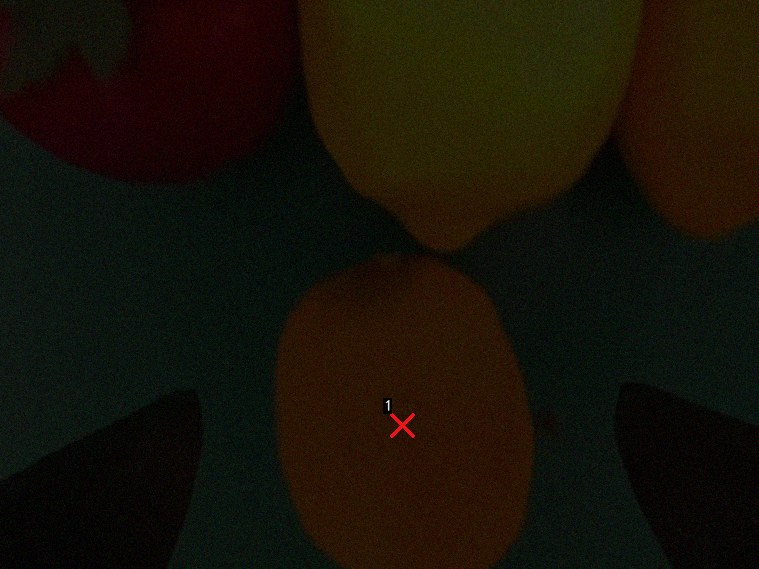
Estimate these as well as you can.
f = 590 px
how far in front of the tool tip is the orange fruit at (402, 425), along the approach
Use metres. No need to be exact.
0.01 m
